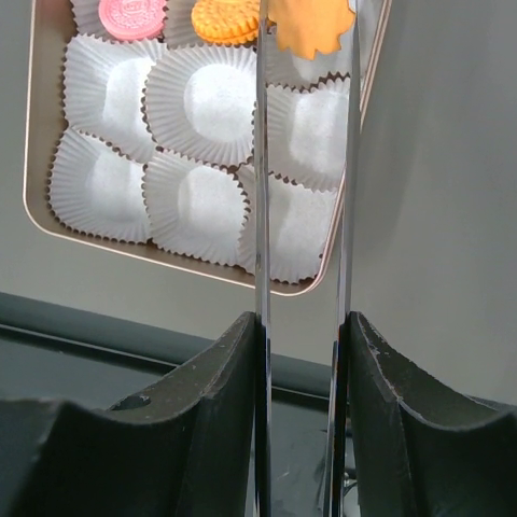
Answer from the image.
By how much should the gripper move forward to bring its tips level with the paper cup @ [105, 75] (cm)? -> Approximately 18.6 cm.
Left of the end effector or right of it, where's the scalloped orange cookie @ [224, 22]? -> Pretty sure it's left.
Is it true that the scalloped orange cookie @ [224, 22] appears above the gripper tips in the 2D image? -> Yes.
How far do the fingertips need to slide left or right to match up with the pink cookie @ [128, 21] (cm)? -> Maybe 10.6 cm to the left.
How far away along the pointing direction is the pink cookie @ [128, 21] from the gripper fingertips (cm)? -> The pink cookie @ [128, 21]: 18.8 cm.
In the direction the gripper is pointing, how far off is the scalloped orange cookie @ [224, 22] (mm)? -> That'd be 173 mm.
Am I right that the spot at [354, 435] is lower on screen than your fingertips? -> Yes.
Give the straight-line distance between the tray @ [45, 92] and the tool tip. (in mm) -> Roughly 215 mm.
